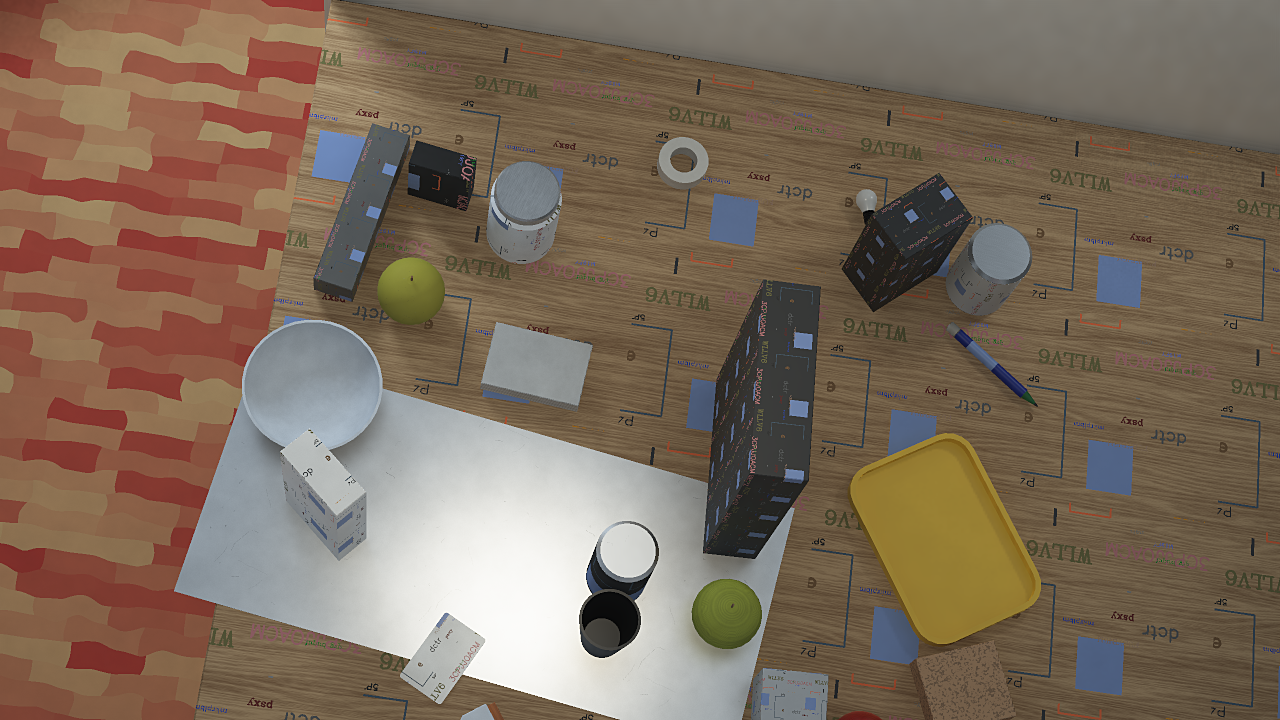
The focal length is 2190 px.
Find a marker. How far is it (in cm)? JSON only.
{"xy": [989, 362], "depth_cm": 252.0}
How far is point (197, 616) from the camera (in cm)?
307.0
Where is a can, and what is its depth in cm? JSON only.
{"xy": [623, 559], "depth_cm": 228.0}
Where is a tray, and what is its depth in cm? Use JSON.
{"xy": [944, 539], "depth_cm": 245.4}
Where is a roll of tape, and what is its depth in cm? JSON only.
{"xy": [688, 150], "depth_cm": 256.1}
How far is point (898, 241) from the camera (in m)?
2.386
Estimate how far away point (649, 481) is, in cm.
243.8
